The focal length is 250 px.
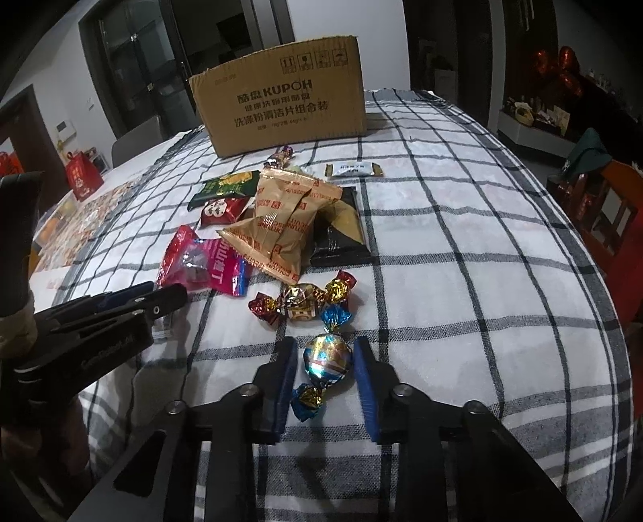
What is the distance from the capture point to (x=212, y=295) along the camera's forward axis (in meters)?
0.17

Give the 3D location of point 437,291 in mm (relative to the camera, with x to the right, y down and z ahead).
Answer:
(70, 10, 144)

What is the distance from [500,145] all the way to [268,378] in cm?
39.9

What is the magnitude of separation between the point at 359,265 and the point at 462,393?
104mm

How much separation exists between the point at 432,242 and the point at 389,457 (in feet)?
0.47

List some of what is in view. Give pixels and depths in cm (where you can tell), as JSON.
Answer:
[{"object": "black packet", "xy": [341, 236], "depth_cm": 17.2}, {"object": "round foil candy", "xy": [326, 357], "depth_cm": 11.4}, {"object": "red chair", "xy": [619, 200]}]

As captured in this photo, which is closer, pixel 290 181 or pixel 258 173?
pixel 290 181

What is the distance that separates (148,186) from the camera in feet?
1.20

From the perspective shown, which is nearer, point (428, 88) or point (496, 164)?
point (496, 164)

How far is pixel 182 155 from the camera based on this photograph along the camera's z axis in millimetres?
434

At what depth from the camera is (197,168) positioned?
13.60 inches

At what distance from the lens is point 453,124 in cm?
31.8

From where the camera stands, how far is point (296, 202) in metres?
0.16

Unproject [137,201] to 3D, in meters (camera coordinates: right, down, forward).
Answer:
(-0.335, -0.134, 0.334)

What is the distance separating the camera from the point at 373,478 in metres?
0.09

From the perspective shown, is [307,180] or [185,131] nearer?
[307,180]

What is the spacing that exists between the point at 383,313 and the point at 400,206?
10.4cm

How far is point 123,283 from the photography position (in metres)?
0.20
